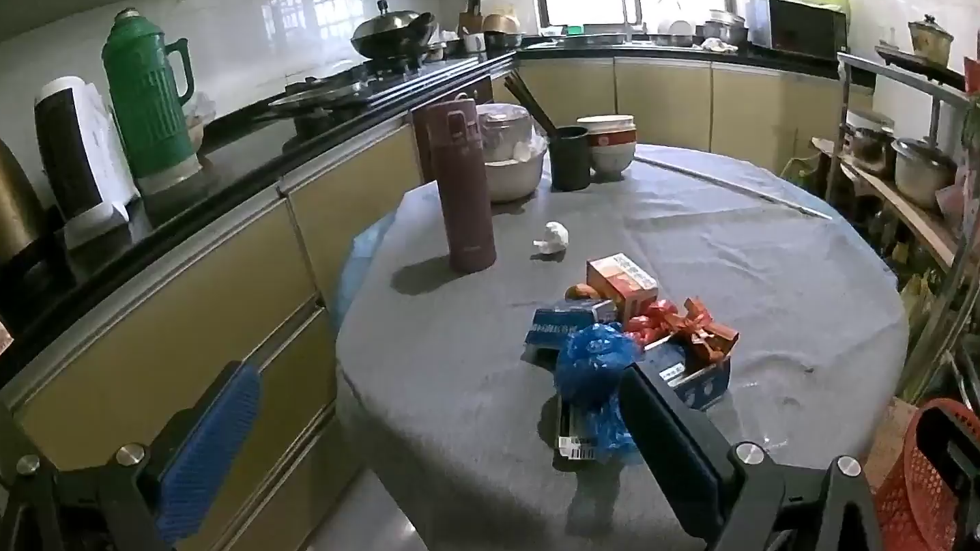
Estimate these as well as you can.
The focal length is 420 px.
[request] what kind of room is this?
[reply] It's a home kitchen with a cloth-covered table in the middle.
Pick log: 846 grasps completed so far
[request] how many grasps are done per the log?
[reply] 846 grasps
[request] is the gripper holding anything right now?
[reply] No, the jaws are open with nothing held between them.
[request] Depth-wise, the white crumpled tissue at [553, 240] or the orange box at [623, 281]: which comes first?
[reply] orange box
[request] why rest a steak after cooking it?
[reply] So the juices stay in the meat
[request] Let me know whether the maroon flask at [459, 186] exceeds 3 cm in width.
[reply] yep
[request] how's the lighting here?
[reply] Dim overall, with daylight from the back window
